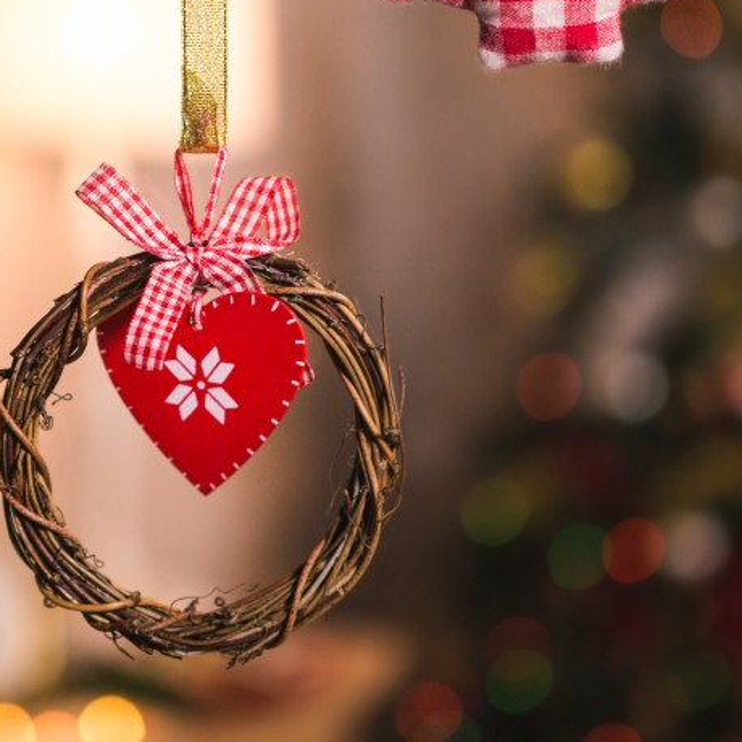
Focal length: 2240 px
In the real scene, the red and white checked bow at (195, 255) and the woven twig wreath at (191, 613) are separated by 9.0 cm, point to point.
The red and white checked bow at (195, 255) sits 55.9 cm from the camera.
Along the camera's viewing axis, the red felt heart ornament at (213, 383) is 56.0 cm out.
As far as I can tell, the woven twig wreath is 56.2 cm from the camera.
